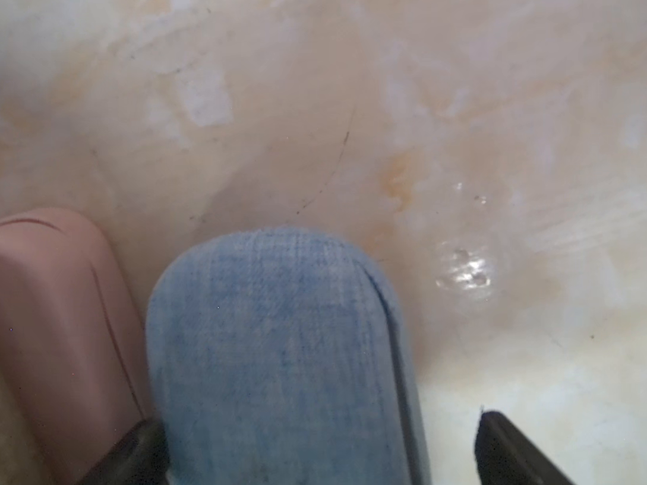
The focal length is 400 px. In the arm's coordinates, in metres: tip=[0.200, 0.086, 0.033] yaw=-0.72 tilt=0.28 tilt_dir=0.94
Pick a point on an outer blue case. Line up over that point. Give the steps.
Outer blue case: at (278, 363)
Spot straight below the gripper: (327, 446)
Error right in the picture ≈ -0.011 m
Error up in the picture ≈ 0.021 m
Picture right, in the arm's axes = (cos(yaw), sin(yaw)) = (cos(-0.72), sin(-0.72)) = (0.752, -0.659)
Picture up, in the arm's axes = (-sin(yaw), cos(yaw)) = (0.659, 0.752)
Move = error right · picture right + error up · picture up = -0.011 · (0.752, -0.659) + 0.021 · (0.659, 0.752) = (0.006, 0.023) m
Goal = tip + move = (0.200, 0.086) + (0.006, 0.023) = (0.206, 0.109) m
Distance to move = √(0.006² + 0.023²) = 0.024 m
Lined up before moving (within 0.02 m)? 0.024 ≥ 0.02, so no
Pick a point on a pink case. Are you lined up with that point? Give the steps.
Pink case: at (43, 302)
Spot straight below the gripper: (327, 446)
Error right in the picture ≈ -0.063 m
Error up in the picture ≈ 0.034 m
Picture right, in the arm's axes = (cos(yaw), sin(yaw)) = (cos(-0.72), sin(-0.72)) = (0.752, -0.659)
Picture up, in the arm's axes = (-sin(yaw), cos(yaw)) = (0.659, 0.752)
Move = error right · picture right + error up · picture up = -0.063 · (0.752, -0.659) + 0.034 · (0.659, 0.752) = (-0.025, 0.067) m
Goal = tip + move = (0.200, 0.086) + (-0.025, 0.067) = (0.175, 0.153) m
Distance to move = √((-0.025)² + 0.067²) = 0.072 m
Lined up (within 0.02 m)? 0.072 ≥ 0.02, so no
